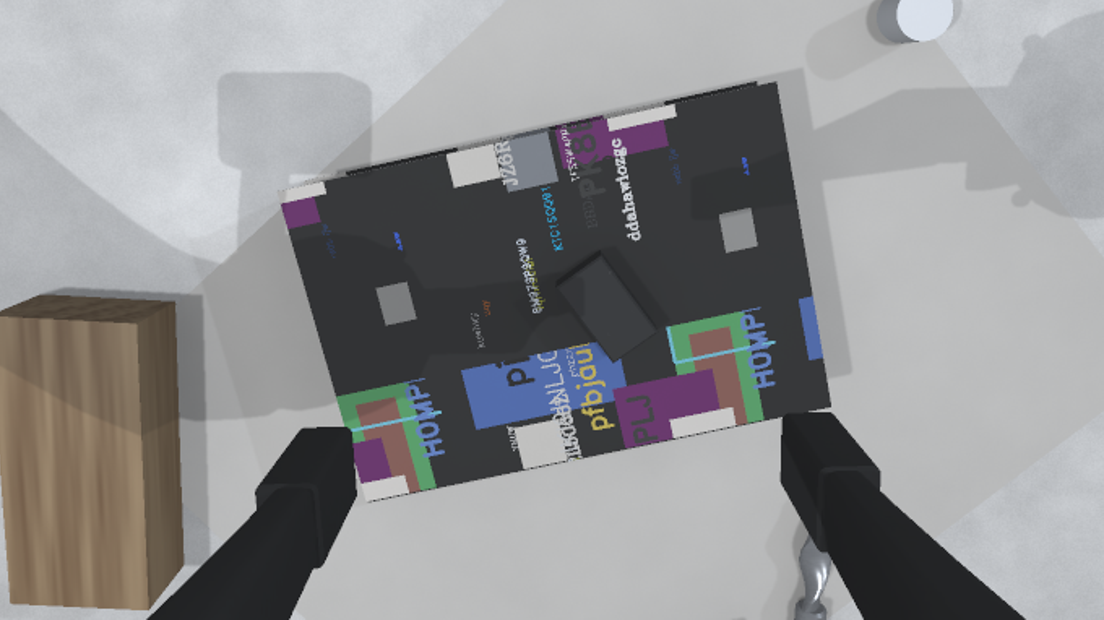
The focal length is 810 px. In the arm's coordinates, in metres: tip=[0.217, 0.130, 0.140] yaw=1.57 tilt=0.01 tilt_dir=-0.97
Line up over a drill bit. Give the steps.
Drill bit: at (812, 581)
Spot straight below the gripper: (566, 254)
Offset right in the picture ≈ 0.096 m
Offset up in the picture ≈ -0.143 m
Picture right, in the arm's axes = (cos(yaw), sin(yaw)) = (cos(1.57), sin(1.57)) = (0.001, 1.000)
Picture up, in the arm's axes = (-sin(yaw), cos(yaw)) = (-1.000, 0.001)
Move = offset right · picture right + offset up · picture up = 0.096 · (0.001, 1.000) + (-0.143) · (-1.000, 0.001) = (0.143, 0.096) m
Goal = tip + move = (0.217, 0.130) + (0.143, 0.096) = (0.360, 0.226) m
Distance to move = √(0.143² + 0.096²) = 0.172 m
Lined up already (within 0.02 m)? 0.172 ≥ 0.02, so no
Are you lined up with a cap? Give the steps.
Cap: at (914, 13)
Spot straight below the gripper: (566, 254)
Offset right in the picture ≈ 0.122 m
Offset up in the picture ≈ 0.079 m
Picture right, in the arm's axes = (cos(yaw), sin(yaw)) = (cos(1.57), sin(1.57)) = (0.001, 1.000)
Picture up, in the arm's axes = (-sin(yaw), cos(yaw)) = (-1.000, 0.001)
Move = offset right · picture right + offset up · picture up = 0.122 · (0.001, 1.000) + 0.079 · (-1.000, 0.001) = (-0.079, 0.122) m
Goal = tip + move = (0.217, 0.130) + (-0.079, 0.122) = (0.138, 0.252) m
Distance to move = √((-0.079)² + 0.122²) = 0.145 m
Lined up (within 0.02 m)? 0.145 ≥ 0.02, so no
